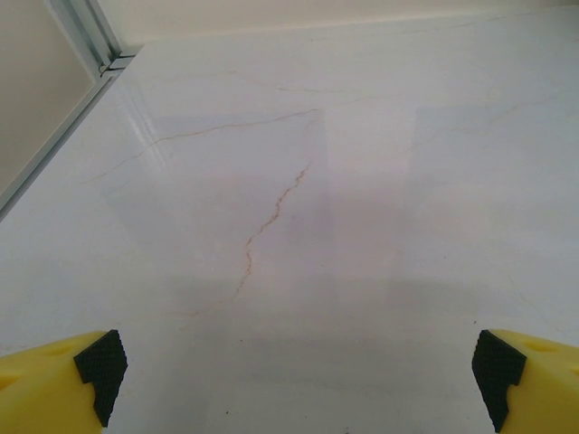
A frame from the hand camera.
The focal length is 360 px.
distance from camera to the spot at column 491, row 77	27.3 cm
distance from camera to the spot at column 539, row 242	17.6 cm
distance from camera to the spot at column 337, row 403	14.2 cm
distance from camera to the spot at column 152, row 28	42.4 cm
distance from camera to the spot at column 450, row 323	15.7 cm
